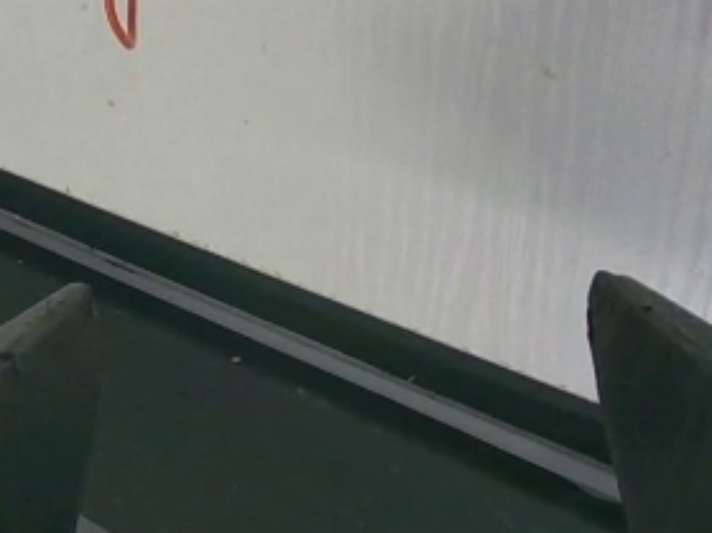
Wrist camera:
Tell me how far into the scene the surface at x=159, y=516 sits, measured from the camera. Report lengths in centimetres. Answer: 38.6
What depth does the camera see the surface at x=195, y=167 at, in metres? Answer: 0.277
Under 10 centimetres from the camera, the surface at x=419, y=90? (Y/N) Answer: N
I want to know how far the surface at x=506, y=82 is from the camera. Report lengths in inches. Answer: 8.2
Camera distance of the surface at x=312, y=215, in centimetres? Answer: 26.2
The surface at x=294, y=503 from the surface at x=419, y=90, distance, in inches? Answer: 6.5
